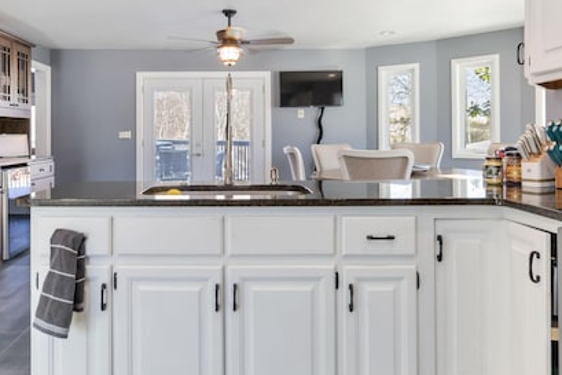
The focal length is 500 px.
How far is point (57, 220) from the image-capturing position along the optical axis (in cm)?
180

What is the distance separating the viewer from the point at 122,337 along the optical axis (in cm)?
186

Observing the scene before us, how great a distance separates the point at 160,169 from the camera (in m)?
7.00

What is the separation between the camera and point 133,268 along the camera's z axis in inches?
72.7

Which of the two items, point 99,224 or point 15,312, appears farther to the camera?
point 15,312

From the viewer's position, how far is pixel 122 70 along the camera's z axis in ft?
22.3

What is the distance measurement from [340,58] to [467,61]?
5.45 feet

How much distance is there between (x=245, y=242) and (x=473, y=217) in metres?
0.86

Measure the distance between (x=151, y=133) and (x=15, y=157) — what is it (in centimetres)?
203

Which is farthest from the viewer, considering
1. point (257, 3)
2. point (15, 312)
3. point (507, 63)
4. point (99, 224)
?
point (507, 63)

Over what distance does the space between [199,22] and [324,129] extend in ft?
8.78

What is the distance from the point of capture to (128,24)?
17.3ft

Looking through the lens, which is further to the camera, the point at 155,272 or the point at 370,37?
the point at 370,37

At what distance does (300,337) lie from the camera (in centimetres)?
193

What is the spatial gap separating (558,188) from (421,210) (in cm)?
68

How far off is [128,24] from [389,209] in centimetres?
434

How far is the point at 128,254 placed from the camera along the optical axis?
1.84 meters

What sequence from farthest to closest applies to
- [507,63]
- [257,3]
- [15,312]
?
[507,63] → [257,3] → [15,312]

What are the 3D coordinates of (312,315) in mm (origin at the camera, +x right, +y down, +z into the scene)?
(112, 474, 1926)

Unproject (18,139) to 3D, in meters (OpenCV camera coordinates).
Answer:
(-2.98, -0.54, 5.40)

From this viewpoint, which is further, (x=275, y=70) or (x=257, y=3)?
(x=275, y=70)

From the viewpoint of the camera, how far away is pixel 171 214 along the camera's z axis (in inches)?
72.6

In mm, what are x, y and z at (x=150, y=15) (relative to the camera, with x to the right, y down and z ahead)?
(-1330, -1750, 4906)
